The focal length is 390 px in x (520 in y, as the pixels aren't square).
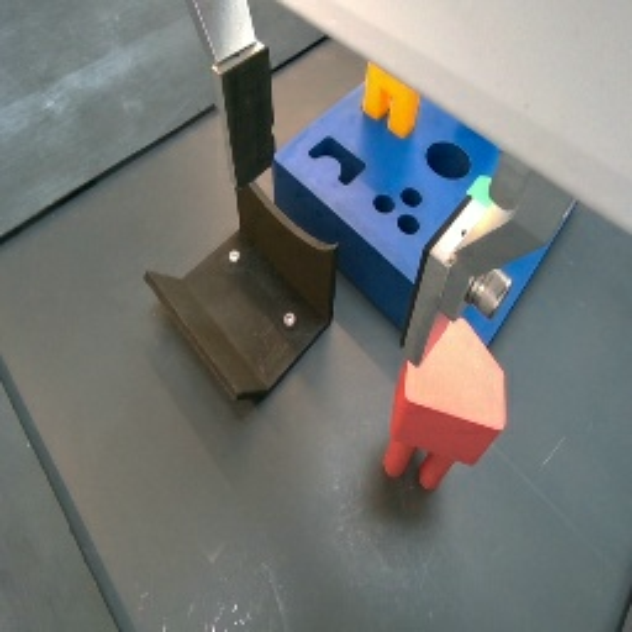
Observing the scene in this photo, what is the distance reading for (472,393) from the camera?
202 mm

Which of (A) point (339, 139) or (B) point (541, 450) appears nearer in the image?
(B) point (541, 450)

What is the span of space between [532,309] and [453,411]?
0.675 feet

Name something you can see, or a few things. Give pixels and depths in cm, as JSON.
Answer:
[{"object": "board", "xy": [346, 211], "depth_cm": 33.2}]

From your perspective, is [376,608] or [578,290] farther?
[578,290]

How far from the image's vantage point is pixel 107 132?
415mm

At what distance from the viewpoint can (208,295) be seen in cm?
34.3

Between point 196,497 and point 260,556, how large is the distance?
0.183 ft

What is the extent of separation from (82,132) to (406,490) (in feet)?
1.350

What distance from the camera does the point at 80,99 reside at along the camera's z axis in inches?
15.83

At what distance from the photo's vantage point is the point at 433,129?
1.269 ft

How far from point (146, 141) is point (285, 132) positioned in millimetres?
159

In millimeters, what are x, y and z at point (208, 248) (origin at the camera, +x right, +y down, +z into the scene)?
(-98, -50, 377)

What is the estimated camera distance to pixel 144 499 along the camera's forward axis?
0.272 m

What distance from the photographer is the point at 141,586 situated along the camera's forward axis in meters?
0.248

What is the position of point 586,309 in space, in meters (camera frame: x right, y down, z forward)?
(0.256, -0.004, 0.352)

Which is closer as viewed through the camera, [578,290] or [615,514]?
[615,514]

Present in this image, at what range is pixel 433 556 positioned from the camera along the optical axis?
25.9 cm
